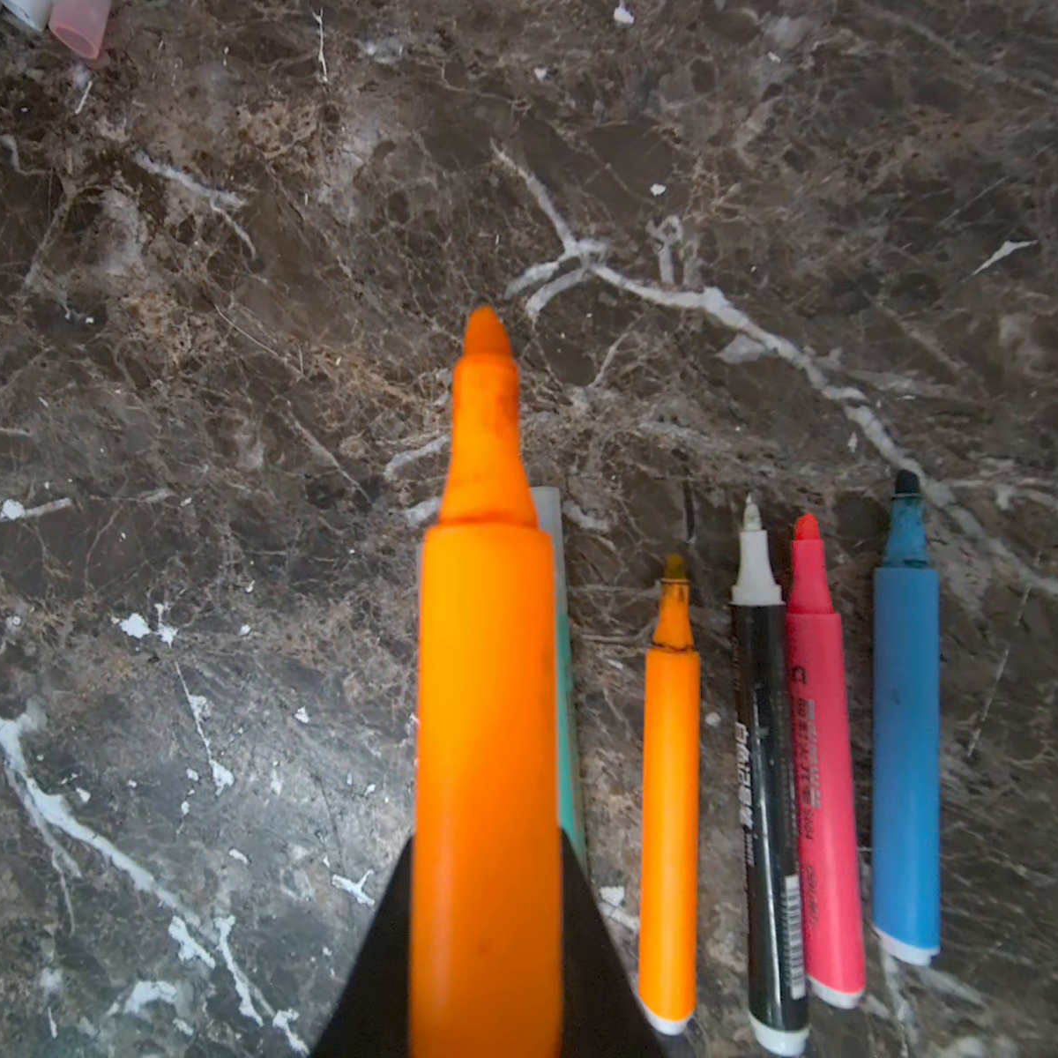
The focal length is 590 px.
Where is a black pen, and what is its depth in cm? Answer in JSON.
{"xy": [763, 780], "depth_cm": 16.3}
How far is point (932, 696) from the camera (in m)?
0.158
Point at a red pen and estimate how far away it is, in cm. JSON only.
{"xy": [827, 760], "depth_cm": 16.1}
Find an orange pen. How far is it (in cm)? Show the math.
Location: (484, 640)
Edges: (419, 682), (555, 682)
Size in the image = 555 − 419 = 136 px
Actual size ≈ 1.5 cm
Distance = focal length × actual size / size in the image = 590 × 1.5 / 136 = 6.5 cm
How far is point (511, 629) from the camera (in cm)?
6.3
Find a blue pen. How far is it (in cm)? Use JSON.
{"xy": [905, 733], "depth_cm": 15.9}
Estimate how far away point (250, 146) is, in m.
0.210
